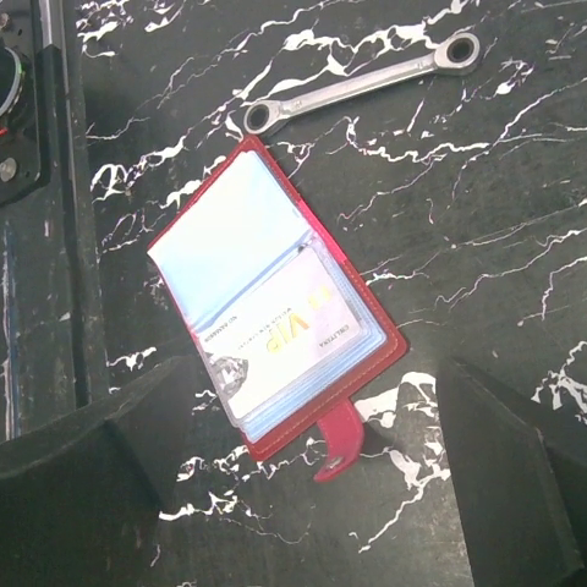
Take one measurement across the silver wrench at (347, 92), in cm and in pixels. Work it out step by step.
Physical size ≈ 13.8 cm
Edge pixels: (244, 127), (478, 48)
Apparent size = √((478 − 244)² + (127 − 48)²) = 247 px
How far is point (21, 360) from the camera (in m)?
0.397
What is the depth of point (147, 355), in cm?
33.6
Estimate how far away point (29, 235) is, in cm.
41.6
